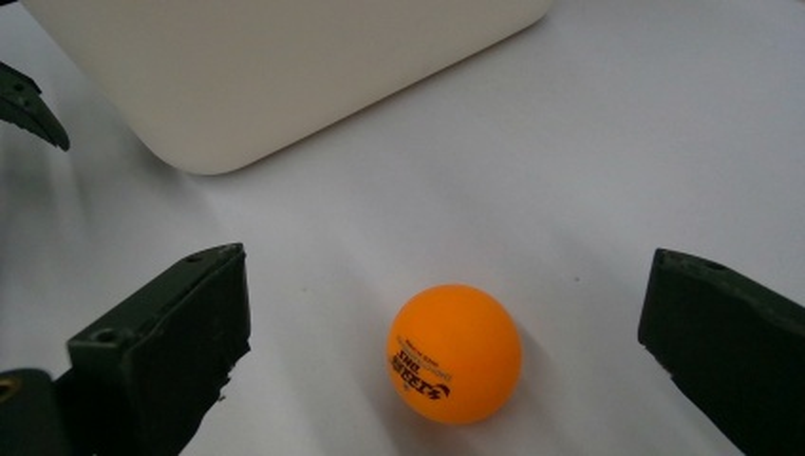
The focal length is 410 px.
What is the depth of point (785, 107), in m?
0.20
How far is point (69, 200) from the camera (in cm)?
20.2
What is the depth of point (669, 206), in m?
0.17
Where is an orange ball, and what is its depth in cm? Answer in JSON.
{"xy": [454, 352], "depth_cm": 10.9}
